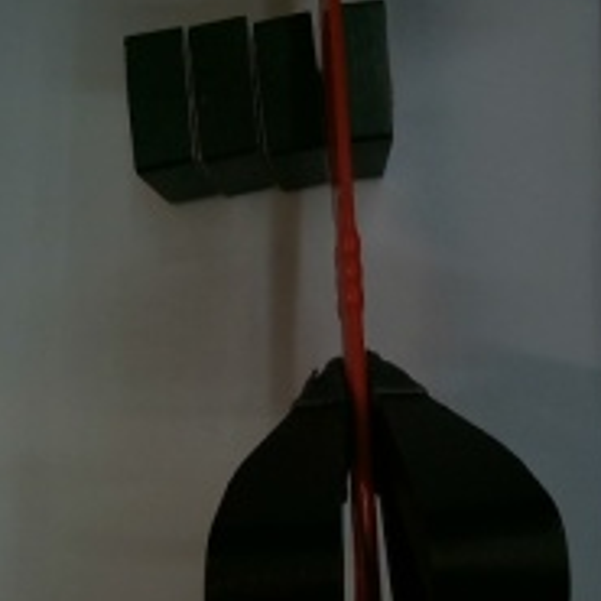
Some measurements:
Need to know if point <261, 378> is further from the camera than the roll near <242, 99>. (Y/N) Y
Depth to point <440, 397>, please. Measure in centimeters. approx. 19.9 centimeters
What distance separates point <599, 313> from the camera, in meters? approx. 0.195 meters
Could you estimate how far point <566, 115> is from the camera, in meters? approx. 0.202 meters
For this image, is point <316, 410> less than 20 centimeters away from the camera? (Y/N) Y
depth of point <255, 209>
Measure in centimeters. approx. 21.1 centimeters
